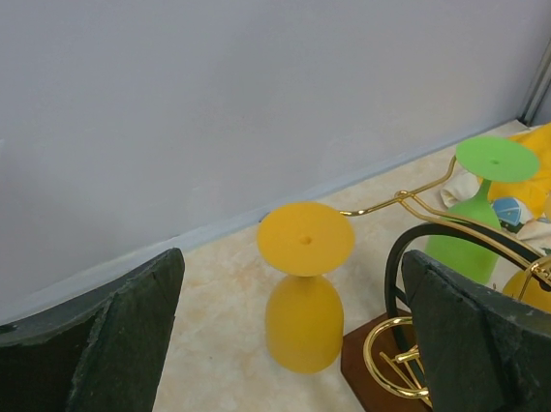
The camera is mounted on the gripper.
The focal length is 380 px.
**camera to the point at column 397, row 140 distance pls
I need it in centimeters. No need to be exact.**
73 cm

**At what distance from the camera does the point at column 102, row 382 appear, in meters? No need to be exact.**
0.09 m

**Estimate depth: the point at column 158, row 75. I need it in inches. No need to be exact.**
18 in

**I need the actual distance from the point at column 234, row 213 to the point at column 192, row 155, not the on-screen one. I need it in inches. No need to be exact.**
6 in

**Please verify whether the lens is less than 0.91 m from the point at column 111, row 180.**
Yes

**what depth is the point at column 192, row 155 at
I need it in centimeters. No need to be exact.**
56 cm

